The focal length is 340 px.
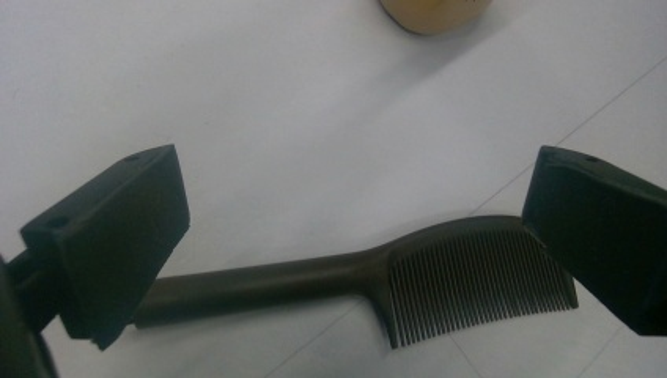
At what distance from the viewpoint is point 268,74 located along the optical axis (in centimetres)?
19.0

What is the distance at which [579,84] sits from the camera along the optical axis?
0.722 ft

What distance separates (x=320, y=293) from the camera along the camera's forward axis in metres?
0.15

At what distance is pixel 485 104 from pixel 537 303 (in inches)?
4.50

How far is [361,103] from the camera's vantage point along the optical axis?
7.60 inches

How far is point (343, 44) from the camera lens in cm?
20.3

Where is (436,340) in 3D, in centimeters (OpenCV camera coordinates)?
(5.0, 7.3, 16.2)

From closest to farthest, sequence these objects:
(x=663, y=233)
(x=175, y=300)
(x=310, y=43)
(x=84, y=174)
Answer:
(x=663, y=233) < (x=175, y=300) < (x=84, y=174) < (x=310, y=43)

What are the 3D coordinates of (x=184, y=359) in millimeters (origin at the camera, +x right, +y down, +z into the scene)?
(-63, 73, 144)

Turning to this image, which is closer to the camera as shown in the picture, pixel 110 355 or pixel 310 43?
pixel 110 355

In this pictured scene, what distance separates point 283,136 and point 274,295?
8.1 cm

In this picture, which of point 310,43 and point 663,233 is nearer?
point 663,233

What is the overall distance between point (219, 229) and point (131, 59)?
0.346 ft

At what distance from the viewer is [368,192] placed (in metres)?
0.18

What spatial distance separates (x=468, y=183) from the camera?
0.19 meters

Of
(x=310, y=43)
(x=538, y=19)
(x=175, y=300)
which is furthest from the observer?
(x=538, y=19)

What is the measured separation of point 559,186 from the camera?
7.7cm

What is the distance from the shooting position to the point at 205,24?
19.4 centimetres

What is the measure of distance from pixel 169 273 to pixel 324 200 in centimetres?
8.0

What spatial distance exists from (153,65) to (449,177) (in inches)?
6.76

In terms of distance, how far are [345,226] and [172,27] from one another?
14.7 centimetres

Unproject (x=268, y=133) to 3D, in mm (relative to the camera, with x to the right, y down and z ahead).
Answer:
(-34, -29, 180)

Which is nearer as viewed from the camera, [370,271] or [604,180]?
[604,180]
